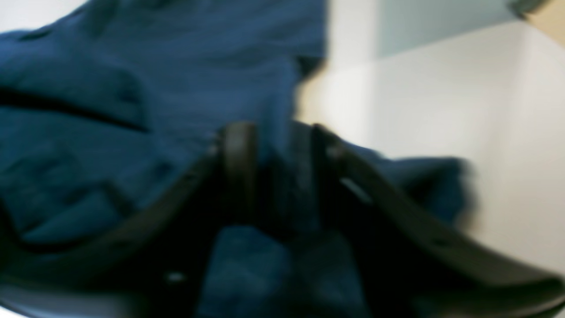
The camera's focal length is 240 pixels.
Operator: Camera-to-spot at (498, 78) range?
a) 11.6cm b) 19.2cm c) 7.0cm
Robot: b
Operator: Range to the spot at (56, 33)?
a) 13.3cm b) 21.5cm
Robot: a
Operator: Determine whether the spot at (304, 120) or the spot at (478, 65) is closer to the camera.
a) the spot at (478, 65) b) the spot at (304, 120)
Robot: b
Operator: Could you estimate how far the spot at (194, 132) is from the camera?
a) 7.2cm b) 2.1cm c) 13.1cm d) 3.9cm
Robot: c
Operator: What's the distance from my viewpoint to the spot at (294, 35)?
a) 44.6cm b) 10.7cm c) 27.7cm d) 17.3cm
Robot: d
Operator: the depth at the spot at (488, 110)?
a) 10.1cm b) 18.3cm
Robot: b
